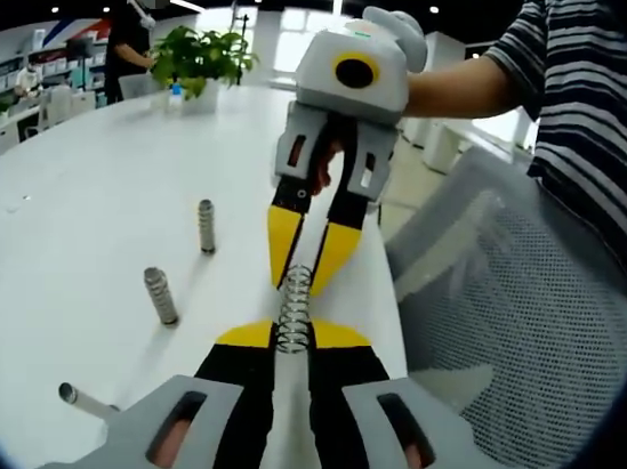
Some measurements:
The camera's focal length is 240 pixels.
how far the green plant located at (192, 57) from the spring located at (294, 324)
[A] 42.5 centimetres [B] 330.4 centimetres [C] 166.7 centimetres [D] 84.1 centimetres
D

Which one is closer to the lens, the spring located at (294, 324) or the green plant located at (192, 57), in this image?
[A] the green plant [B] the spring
B

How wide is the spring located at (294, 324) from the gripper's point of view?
1.5 centimetres

